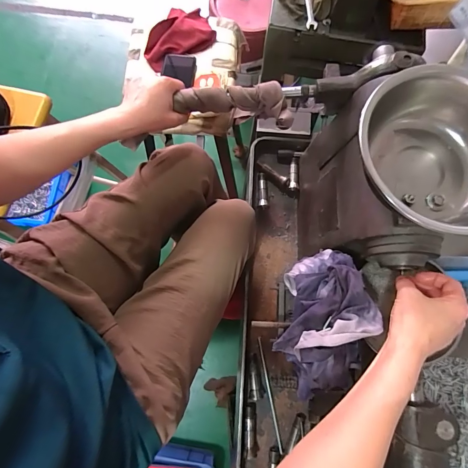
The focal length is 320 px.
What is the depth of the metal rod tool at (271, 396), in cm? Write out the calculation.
Edge pixels: (258, 336), (282, 456)
Real size across the view ≈ 21.7 cm
Apparent size = √((282 - 258)² + (456 - 336)²) = 122 px
Depth = focal length × real size / apparent size = 320 × 21.7 / 122 = 56.9 cm
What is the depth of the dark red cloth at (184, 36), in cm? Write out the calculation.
Edge pixels: (143, 54), (208, 22)
Real size across the view ≈ 16.8 cm
Apparent size = √((208 - 143)² + (54 - 22)²) = 72 px
Depth = focal length × real size / apparent size = 320 × 16.8 / 72 = 74.7 cm
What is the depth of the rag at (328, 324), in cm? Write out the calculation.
Edge pixels: (328, 248), (328, 390)
Real size across the view ≈ 16.8 cm
Apparent size = 390 - 248 = 142 px
Depth = focal length × real size / apparent size = 320 × 16.8 / 142 = 37.9 cm
